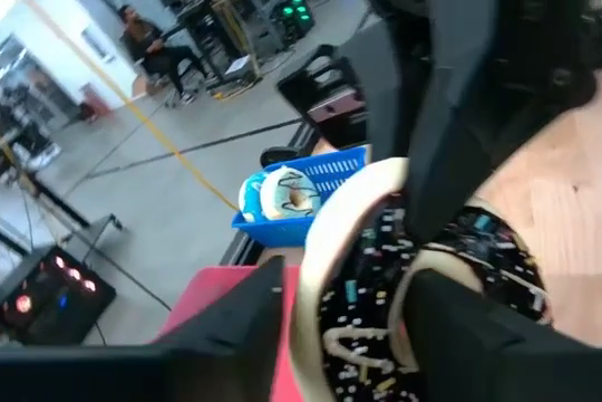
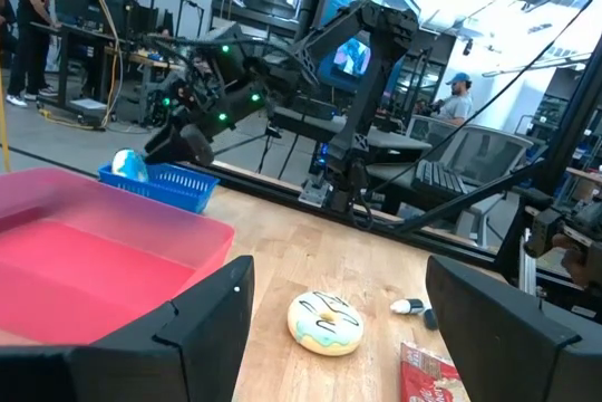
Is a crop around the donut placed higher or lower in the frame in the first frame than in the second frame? higher
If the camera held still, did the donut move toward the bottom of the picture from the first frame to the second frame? yes
